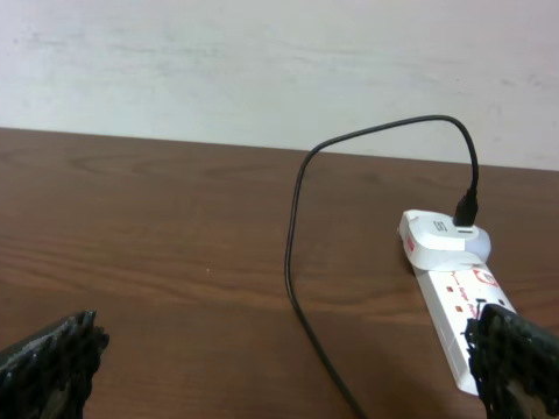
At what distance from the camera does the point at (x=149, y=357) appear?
27.4 centimeters
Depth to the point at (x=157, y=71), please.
56.1 centimeters
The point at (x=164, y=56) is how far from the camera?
55.0 centimeters
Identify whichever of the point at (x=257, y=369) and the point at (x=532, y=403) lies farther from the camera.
The point at (x=257, y=369)
